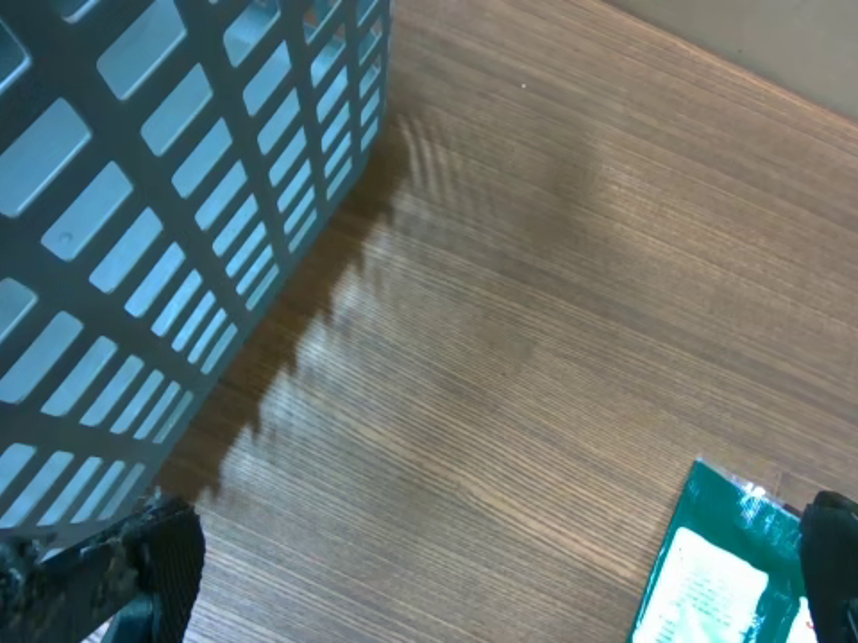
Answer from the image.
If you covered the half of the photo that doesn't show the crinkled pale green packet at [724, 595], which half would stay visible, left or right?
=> Right.
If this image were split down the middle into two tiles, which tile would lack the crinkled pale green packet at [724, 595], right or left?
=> Left.
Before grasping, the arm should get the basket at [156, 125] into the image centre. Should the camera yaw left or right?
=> Left.
